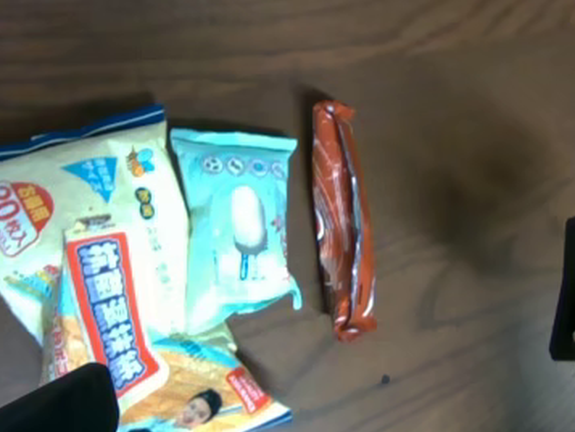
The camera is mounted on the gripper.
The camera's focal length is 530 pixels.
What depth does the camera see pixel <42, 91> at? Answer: 34.5 centimetres
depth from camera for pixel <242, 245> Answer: 33.1 centimetres
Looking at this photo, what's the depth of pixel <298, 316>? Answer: 37.2 centimetres
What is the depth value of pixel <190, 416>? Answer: 29.6 centimetres
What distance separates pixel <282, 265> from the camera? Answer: 33.9 centimetres
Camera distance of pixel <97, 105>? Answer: 35.3 centimetres
